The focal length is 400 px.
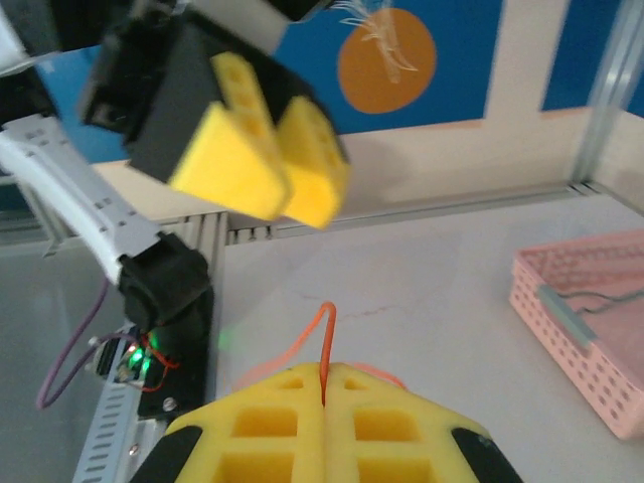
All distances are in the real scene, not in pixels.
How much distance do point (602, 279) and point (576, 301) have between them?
0.055 m

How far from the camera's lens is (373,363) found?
45.7cm

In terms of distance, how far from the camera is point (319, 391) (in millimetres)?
76

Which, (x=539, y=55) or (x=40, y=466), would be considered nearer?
(x=40, y=466)

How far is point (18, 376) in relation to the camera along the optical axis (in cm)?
47.0

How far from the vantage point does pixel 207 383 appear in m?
0.447

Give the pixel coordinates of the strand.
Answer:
(327, 333)

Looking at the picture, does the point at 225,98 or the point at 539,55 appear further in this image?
the point at 539,55

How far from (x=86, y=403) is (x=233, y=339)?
0.572 ft

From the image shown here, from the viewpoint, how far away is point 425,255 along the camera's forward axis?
0.612 metres

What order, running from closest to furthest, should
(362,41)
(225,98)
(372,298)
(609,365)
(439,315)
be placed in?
(225,98) → (609,365) → (439,315) → (372,298) → (362,41)

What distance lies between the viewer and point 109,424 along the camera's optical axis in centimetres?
41.3

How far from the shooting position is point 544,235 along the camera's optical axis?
63.1 cm

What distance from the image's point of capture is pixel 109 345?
1.646 ft

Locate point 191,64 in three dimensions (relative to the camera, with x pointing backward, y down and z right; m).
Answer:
(-0.137, -0.062, -0.045)

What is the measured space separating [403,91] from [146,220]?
1.538 feet

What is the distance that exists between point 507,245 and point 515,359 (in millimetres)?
227

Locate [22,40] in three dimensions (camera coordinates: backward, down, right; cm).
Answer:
(-24.7, -12.7, -18.8)
